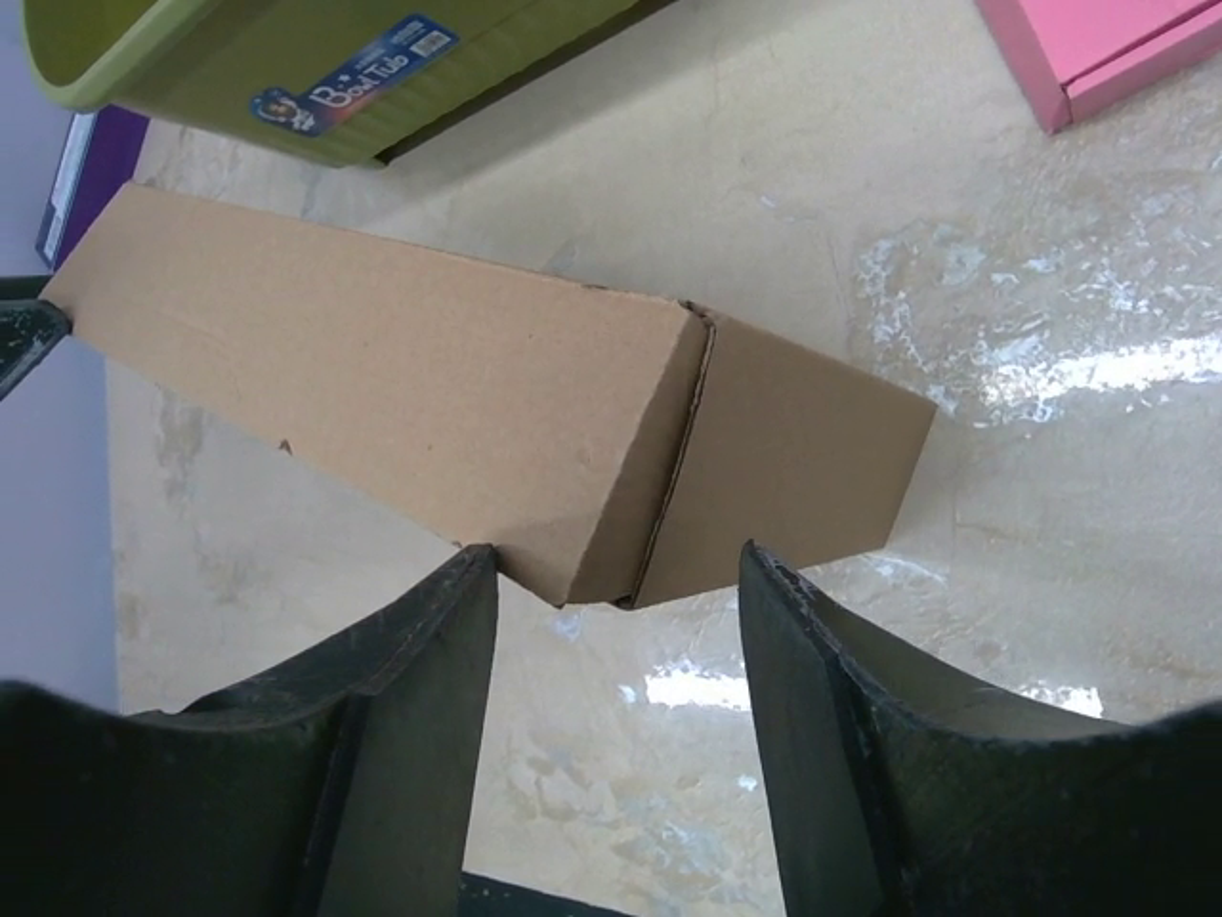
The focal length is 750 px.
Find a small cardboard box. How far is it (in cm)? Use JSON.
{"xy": [596, 430], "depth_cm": 14.8}
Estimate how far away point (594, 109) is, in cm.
37.9
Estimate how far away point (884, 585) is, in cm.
29.5
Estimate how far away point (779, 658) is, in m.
0.108
